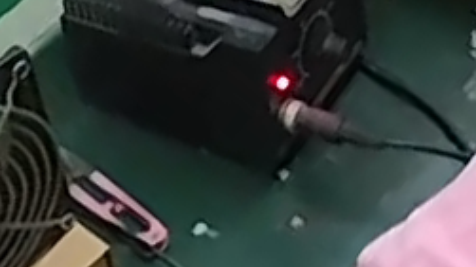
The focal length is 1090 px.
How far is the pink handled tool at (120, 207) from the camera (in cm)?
60.9
